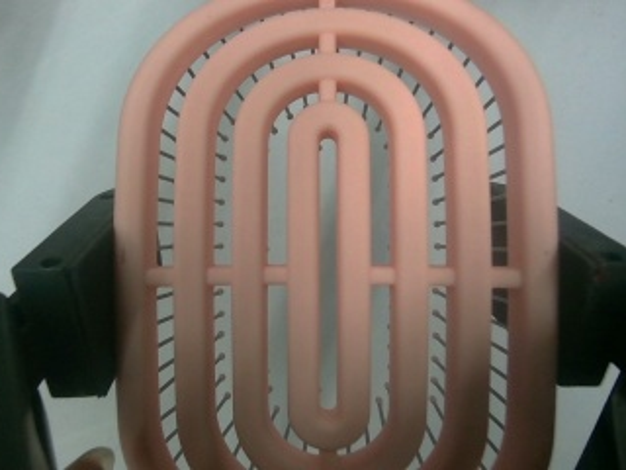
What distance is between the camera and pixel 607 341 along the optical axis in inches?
2.71

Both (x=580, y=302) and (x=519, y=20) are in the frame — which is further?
(x=519, y=20)

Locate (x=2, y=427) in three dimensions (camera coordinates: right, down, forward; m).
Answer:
(-0.034, 0.021, 0.044)

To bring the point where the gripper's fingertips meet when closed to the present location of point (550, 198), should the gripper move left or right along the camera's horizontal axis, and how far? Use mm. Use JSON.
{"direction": "right", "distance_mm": 39}

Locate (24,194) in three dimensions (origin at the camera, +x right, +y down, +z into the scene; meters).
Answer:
(-0.116, -0.016, 0.163)

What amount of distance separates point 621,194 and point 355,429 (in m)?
0.148

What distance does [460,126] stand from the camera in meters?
0.069

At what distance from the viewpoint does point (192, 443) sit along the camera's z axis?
0.069 metres

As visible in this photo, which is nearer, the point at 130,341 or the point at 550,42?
the point at 130,341

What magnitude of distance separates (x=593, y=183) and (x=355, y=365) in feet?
0.454

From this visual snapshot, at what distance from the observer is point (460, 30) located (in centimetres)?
7.2

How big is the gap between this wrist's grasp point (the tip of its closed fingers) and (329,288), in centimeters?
6.2

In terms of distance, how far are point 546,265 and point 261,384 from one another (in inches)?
1.96

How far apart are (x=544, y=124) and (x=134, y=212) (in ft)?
0.229

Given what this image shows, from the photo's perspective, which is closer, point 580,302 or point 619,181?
point 580,302

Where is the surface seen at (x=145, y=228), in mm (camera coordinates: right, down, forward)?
(-30, -1, 74)

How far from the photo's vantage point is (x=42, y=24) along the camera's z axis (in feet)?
0.525

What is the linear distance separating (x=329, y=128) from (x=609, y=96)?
0.467 ft

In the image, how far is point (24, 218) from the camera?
0.164m

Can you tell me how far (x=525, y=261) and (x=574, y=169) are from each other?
114mm

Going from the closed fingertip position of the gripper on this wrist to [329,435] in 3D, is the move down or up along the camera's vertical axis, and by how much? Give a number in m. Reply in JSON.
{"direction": "down", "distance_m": 0.037}

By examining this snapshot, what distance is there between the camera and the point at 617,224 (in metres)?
0.162

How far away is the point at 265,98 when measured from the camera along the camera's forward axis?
6.9cm

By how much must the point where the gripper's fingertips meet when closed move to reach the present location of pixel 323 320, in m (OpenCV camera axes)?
(0.005, 0.037, 0.057)

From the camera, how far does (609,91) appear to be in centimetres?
15.9
